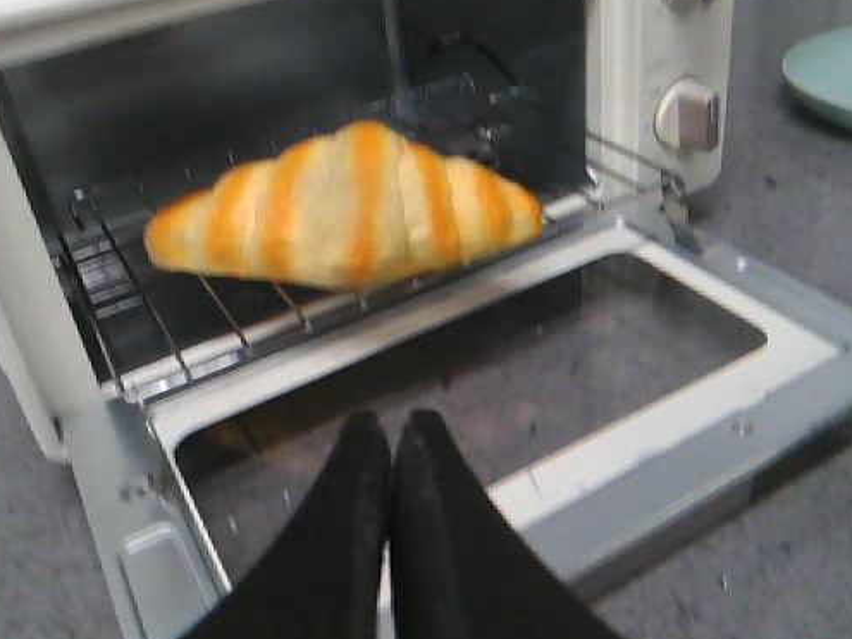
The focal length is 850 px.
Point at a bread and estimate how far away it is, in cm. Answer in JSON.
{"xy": [358, 205], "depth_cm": 31.2}
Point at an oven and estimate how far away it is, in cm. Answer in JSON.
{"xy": [522, 11], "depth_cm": 42.7}
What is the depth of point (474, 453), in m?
0.331
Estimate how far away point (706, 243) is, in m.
0.383
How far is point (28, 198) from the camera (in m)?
0.297
